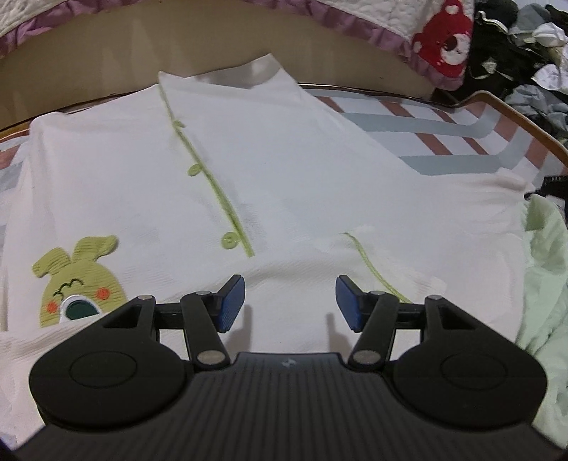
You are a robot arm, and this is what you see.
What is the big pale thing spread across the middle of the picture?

A white blanket

distance from camera to the red bear at <444, 43>?

Roughly 46.0 cm

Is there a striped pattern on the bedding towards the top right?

Yes, the bedding there has stripes.

Depth comparison between the surface at <275, 261> and the surface at <426, 38>: which is farther?

The surface at <426, 38>

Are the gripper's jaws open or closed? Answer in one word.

Open

